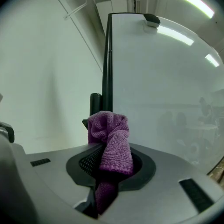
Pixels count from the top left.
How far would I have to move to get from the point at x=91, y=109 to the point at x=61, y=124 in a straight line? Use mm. About 505 millimeters.
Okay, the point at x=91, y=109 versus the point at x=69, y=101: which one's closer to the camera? The point at x=91, y=109.
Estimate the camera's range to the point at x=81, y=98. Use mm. About 716 millimeters.
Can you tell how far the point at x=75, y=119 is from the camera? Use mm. About 613 millimeters.
